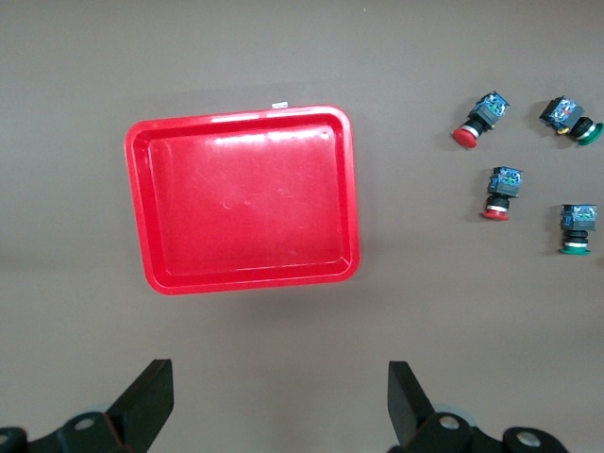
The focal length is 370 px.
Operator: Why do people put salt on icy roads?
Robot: Salt lowers the freezing point of water, which helps melt the ice.
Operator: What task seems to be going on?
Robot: Probably putting the buttons in the tray
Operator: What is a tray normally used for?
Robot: Holding or carrying things
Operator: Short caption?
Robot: Red tray and four push buttons
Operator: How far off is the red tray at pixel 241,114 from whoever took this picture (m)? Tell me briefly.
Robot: Estimated at 0.530 m.
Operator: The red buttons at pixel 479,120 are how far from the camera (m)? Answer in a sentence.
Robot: The red buttons at pixel 479,120 sit about 0.533 m away.
